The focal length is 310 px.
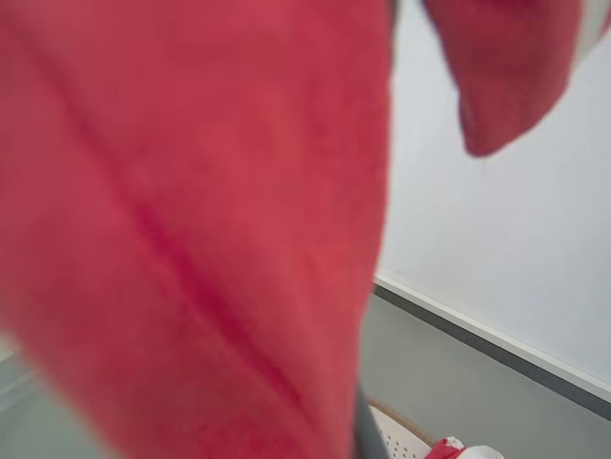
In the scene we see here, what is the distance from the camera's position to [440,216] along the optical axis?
0.606 meters

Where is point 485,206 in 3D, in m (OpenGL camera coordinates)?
(0.301, 0.038, -0.532)

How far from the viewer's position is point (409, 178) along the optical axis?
0.623 m

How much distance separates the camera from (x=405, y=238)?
2.282 feet

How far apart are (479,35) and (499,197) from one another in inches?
18.73

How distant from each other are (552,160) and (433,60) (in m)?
0.230

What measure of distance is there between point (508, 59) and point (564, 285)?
1.733ft

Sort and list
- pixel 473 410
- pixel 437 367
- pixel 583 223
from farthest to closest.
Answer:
pixel 437 367 → pixel 473 410 → pixel 583 223

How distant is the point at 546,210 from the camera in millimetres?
464

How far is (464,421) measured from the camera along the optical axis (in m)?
0.502

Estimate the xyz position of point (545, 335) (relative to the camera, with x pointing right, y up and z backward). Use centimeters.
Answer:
(42.6, -18.6, -53.7)

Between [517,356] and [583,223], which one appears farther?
[517,356]

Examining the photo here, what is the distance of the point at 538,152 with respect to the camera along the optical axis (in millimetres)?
445

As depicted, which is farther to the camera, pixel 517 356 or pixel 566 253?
pixel 517 356

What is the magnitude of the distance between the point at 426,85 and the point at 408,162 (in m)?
0.137

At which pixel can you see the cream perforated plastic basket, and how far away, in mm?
(393,433), 409 mm

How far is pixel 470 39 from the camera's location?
10.9 cm

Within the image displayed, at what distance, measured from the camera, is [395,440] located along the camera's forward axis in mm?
408
